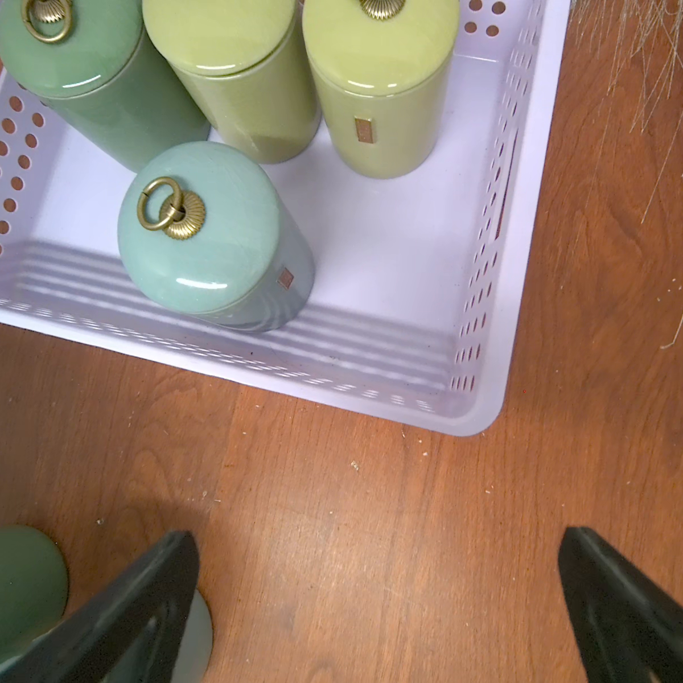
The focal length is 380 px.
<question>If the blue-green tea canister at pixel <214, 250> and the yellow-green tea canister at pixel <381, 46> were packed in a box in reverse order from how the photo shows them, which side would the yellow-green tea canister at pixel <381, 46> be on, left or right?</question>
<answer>Left.</answer>
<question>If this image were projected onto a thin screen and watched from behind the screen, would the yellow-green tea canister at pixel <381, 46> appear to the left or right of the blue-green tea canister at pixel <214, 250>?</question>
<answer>Left.</answer>
